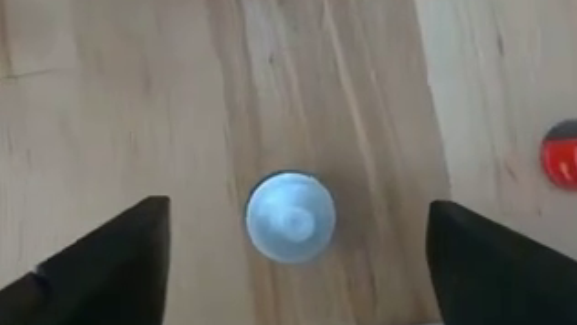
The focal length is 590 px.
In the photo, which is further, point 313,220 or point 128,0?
point 128,0

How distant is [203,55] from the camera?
14.9 centimetres

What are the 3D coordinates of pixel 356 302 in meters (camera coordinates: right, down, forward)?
(0.017, 0.034, 0.149)

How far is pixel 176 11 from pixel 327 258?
73mm

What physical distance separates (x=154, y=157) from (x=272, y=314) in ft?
0.160

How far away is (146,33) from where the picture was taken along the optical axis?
14.9cm

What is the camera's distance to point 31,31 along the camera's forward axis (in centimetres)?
14.7

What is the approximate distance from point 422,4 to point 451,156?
0.130 ft

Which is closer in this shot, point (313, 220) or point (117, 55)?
point (313, 220)

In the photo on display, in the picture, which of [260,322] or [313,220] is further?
[260,322]

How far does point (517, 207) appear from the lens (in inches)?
6.01

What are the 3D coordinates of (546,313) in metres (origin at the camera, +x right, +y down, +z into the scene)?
(0.032, 0.019, 0.076)

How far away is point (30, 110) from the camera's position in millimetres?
146

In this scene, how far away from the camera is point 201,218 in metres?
0.148

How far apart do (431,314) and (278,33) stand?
0.263 feet

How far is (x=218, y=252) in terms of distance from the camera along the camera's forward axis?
0.485 ft

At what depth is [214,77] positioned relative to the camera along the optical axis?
5.87 inches

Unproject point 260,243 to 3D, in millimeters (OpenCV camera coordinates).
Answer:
(-6, 15, 112)

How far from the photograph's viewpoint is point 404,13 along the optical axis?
0.501ft

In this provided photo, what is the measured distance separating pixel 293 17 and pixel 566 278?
95mm

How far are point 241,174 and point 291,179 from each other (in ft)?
0.119
